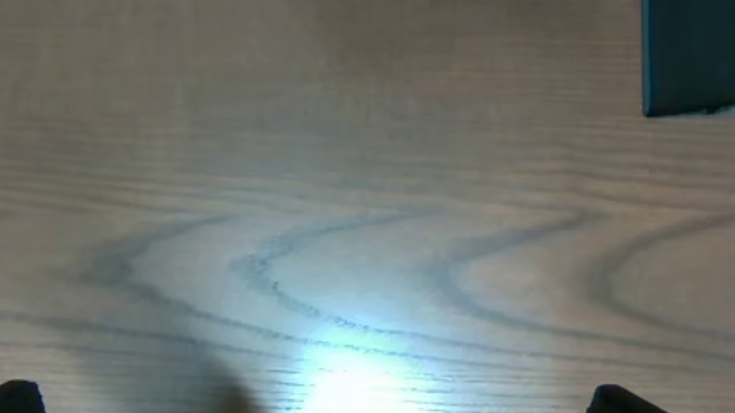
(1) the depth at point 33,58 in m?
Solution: 0.338
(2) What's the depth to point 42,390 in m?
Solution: 0.358
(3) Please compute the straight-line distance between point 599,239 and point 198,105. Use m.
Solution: 0.253
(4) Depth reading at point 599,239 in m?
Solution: 0.362
